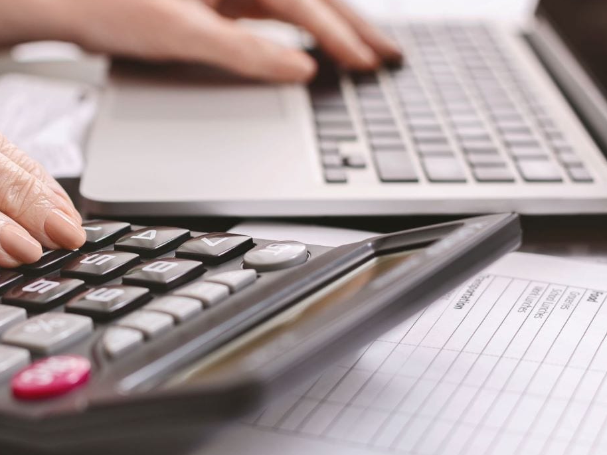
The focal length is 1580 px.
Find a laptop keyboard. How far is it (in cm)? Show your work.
Pixel: (439, 115)
Endpoints: (311, 103), (563, 134)
Apparent size = √((563 − 311)² + (134 − 103)²) = 254 px
Real size ≈ 8.9 cm
Distance from the camera = focal length × real size ÷ apparent size = 1580 × 8.9 ÷ 254 = 55.4 cm
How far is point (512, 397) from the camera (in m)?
0.37
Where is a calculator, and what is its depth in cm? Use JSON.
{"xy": [109, 340], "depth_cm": 34.2}
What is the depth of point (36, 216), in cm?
41.7
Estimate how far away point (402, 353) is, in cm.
39.1
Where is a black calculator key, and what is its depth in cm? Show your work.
Pixel: (108, 300)
Endpoints: (64, 309), (150, 293)
Apparent size = √((150 − 64)² + (309 − 293)²) = 87 px
Real size ≈ 2.0 cm
Distance from the camera = focal length × real size ÷ apparent size = 1580 × 2.0 ÷ 87 = 36.3 cm
